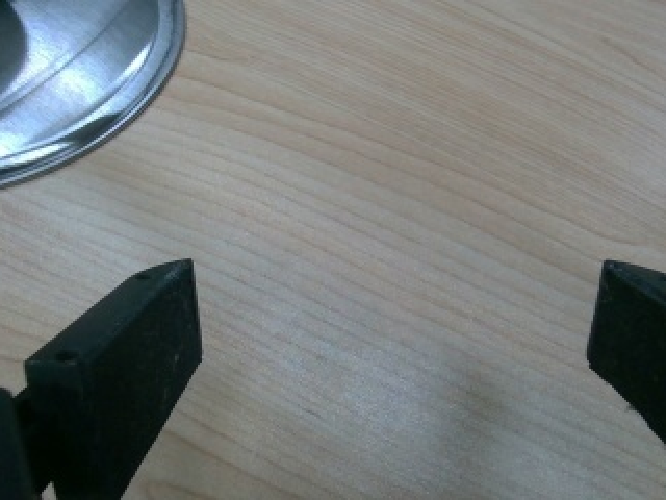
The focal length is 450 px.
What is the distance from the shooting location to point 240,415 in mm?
122

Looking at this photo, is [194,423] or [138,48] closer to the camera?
[194,423]

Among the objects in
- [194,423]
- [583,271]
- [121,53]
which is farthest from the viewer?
[121,53]

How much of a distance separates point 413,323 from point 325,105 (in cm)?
8.8

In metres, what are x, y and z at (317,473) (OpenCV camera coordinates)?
(-0.004, 0.057, 0.116)

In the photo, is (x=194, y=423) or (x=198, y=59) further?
(x=198, y=59)

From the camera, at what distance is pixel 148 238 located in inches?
5.64

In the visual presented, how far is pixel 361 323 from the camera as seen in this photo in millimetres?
133

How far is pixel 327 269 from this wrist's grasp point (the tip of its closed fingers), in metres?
0.033

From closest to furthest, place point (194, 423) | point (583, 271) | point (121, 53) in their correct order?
point (194, 423) → point (583, 271) → point (121, 53)

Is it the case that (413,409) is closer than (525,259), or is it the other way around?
(413,409)

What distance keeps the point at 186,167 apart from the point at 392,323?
86 mm

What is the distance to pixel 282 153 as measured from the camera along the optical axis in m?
0.159

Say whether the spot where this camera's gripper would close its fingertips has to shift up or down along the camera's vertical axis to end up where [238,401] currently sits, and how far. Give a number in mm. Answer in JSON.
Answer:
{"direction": "down", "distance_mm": 34}

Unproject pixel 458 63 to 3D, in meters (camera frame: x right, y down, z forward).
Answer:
(0.051, -0.076, 0.181)

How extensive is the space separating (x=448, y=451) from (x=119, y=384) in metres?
0.087

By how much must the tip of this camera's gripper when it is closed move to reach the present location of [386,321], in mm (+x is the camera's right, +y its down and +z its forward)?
(1, 15, 22)

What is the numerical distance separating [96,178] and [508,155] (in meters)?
0.142

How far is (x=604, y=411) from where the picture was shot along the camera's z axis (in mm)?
124

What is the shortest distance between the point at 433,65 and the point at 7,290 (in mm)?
166

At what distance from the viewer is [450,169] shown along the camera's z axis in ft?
0.518

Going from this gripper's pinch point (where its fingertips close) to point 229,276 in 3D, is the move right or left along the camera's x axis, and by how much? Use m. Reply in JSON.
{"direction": "left", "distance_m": 0.045}

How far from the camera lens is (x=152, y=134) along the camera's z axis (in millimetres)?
160

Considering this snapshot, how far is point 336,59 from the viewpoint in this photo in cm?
17.9

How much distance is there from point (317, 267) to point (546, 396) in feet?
0.250

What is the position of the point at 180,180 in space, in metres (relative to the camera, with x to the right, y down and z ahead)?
(-0.051, -0.023, 0.153)

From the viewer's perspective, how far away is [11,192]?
0.489 feet
